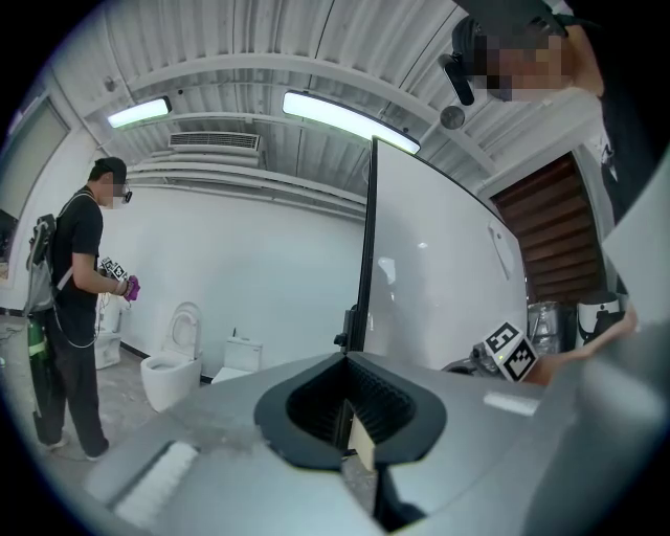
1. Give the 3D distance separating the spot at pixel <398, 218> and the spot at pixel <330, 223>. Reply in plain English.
A straight line from the spot at pixel <398, 218> to the spot at pixel <330, 223> would be 2.0 m long.
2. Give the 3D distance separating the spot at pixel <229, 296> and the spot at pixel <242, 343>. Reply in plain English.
A straight line from the spot at pixel <229, 296> to the spot at pixel <242, 343> would be 0.7 m long.
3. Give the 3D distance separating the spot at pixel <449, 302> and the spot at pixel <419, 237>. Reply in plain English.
A straight line from the spot at pixel <449, 302> to the spot at pixel <419, 237> would be 0.2 m long.
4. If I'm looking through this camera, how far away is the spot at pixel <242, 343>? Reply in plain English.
The camera is separated from the spot at pixel <242, 343> by 1.2 m.
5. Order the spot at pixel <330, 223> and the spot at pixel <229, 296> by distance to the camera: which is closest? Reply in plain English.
Of the spot at pixel <330, 223> and the spot at pixel <229, 296>, the one in front from the camera's view is the spot at pixel <229, 296>.
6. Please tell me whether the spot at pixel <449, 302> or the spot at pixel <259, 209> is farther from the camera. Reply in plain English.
When the spot at pixel <449, 302> and the spot at pixel <259, 209> are compared by camera distance, the farther is the spot at pixel <259, 209>.
